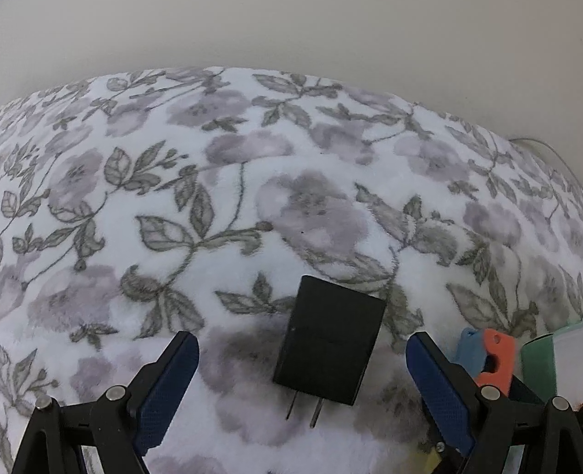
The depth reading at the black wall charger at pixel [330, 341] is 11.3 cm.
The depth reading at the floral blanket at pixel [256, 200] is 18.1 cm.
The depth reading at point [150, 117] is 22.9 cm.
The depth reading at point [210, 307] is 14.2 cm.
